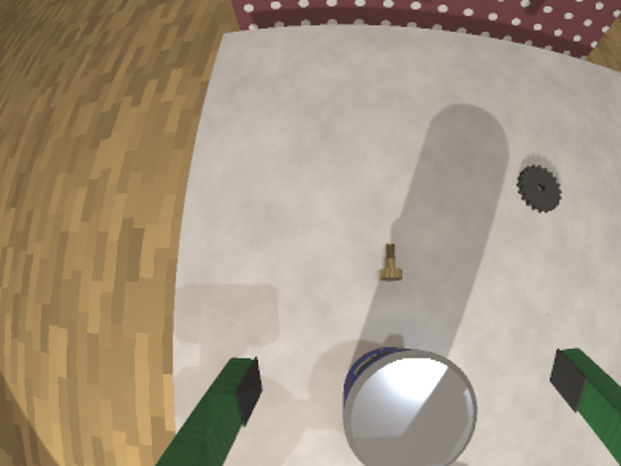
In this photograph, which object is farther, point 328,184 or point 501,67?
point 501,67

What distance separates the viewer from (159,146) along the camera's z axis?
3.746 feet

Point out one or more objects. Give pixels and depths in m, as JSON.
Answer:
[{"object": "gear", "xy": [533, 190], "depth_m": 0.291}, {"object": "can", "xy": [407, 412], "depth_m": 0.156}, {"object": "bolt", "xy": [390, 265], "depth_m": 0.277}]

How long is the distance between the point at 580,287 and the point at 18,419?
1.692 meters

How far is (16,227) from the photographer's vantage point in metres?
1.131

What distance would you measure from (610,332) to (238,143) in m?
0.429

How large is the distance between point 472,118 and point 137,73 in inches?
57.12

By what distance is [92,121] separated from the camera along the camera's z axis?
1234 millimetres

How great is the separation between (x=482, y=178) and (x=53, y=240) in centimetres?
139.1

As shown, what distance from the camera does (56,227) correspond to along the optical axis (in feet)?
3.605

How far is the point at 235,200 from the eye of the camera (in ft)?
1.059

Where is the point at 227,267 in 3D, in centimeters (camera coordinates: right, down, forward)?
(-7.4, 2.9, 30.4)

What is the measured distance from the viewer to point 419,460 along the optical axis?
147 millimetres

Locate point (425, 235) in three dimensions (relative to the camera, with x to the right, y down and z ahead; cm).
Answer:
(10.1, 0.1, 29.6)

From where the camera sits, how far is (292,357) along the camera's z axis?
275 millimetres

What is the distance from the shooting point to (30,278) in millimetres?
1051
